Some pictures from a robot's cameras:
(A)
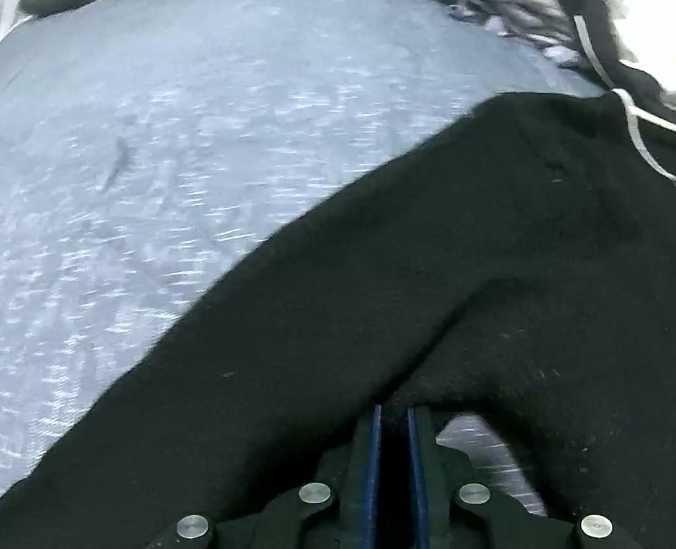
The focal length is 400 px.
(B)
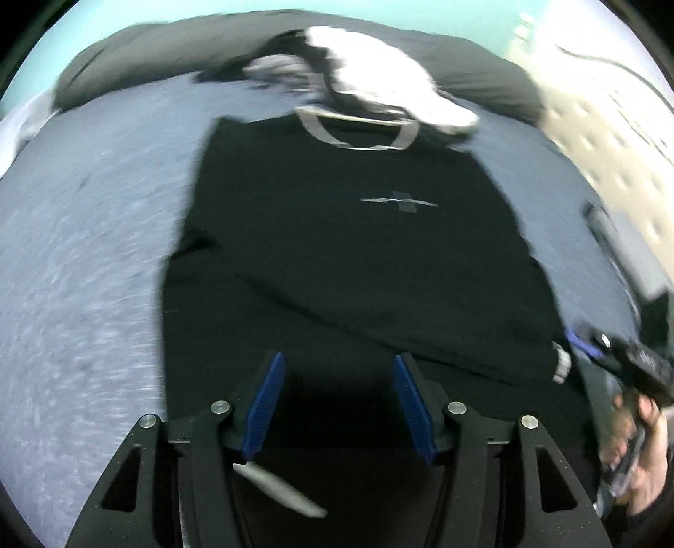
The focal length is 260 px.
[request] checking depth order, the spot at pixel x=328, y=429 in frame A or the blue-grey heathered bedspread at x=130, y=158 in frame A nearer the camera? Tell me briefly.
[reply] The spot at pixel x=328, y=429 in frame A is closer to the camera.
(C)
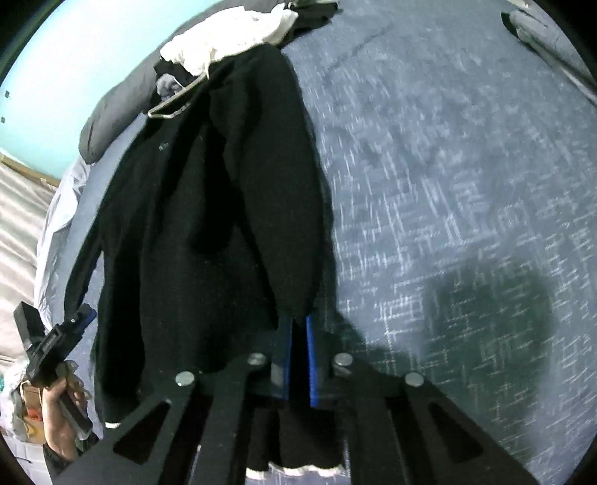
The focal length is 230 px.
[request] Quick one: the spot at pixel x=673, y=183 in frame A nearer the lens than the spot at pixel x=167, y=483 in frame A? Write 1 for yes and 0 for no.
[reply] 0
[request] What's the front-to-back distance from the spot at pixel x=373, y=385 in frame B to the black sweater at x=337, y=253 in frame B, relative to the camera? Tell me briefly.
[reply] Approximately 5.3 centimeters.
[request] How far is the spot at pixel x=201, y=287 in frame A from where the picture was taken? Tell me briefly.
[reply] Maybe 16.4 centimeters.
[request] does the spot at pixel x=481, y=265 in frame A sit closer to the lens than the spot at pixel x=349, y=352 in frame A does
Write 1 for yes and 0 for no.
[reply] 0
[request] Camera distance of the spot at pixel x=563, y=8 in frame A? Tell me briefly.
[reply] About 30.3 centimeters from the camera.
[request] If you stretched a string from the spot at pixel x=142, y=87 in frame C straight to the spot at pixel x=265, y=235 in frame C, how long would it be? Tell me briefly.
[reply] They're about 95.0 centimeters apart.
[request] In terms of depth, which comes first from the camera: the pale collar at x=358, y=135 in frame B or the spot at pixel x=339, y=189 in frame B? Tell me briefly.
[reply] Looks like the spot at pixel x=339, y=189 in frame B.
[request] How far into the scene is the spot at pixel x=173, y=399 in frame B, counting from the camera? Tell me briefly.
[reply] It's about 14.9 centimeters away.
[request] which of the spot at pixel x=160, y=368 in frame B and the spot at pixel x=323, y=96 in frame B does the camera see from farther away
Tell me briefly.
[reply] My answer is the spot at pixel x=323, y=96 in frame B.
